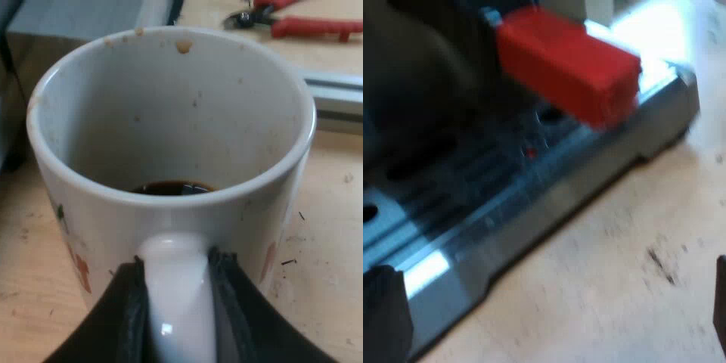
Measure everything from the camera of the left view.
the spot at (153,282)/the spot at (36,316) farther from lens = spot at (36,316)
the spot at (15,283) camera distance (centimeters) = 27.5
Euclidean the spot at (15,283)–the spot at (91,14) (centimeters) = 17.7
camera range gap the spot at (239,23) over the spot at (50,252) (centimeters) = 15.1
